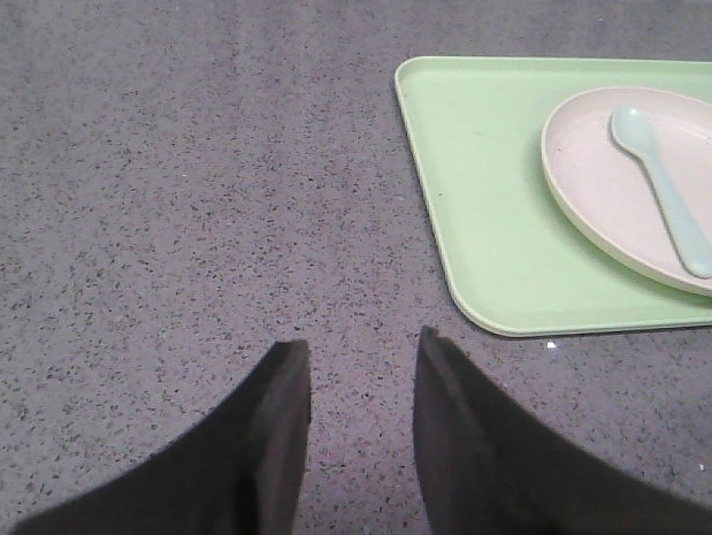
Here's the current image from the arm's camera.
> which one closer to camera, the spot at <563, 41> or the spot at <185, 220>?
The spot at <185, 220> is closer.
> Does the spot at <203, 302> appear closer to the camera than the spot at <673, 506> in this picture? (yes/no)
no
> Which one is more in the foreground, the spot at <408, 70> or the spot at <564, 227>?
Pretty sure it's the spot at <564, 227>.
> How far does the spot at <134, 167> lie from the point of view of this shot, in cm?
The depth is 37.5 centimeters.
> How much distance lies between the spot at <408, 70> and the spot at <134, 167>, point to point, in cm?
Approximately 23.1 centimeters.
